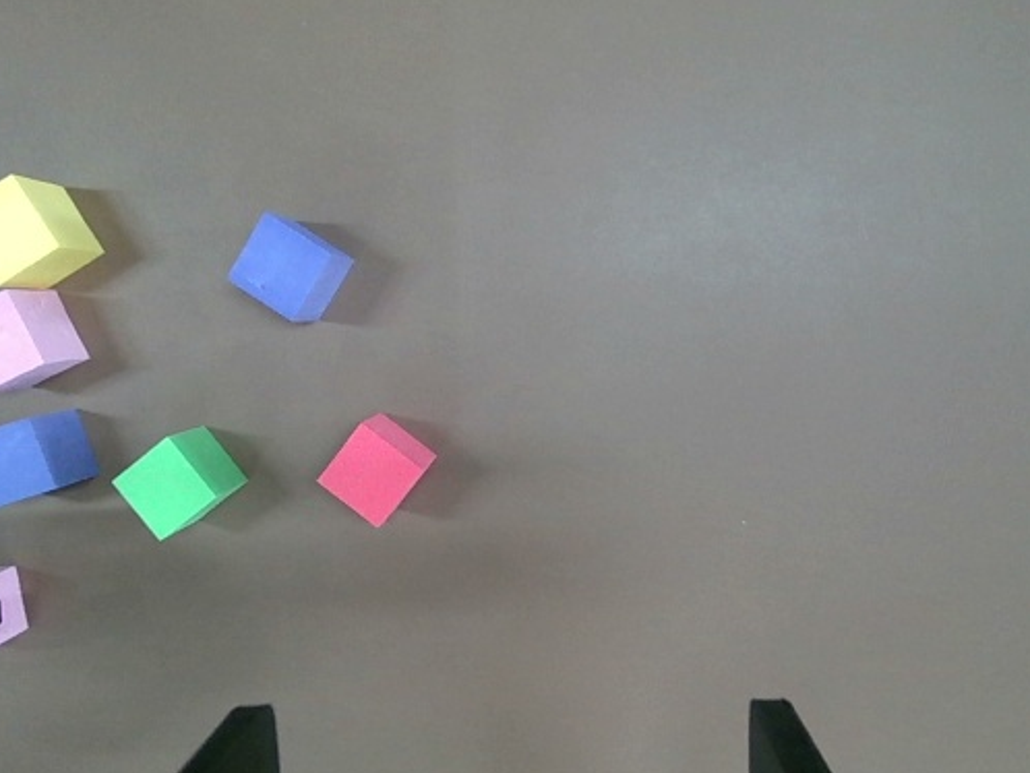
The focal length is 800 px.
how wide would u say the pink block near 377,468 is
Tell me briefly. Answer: My estimate is 2.4 inches.
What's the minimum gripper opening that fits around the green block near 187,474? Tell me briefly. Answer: About 3.1 inches, judging by the image.
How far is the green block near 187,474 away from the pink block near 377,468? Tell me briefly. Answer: Around 5.9 inches, point to point.
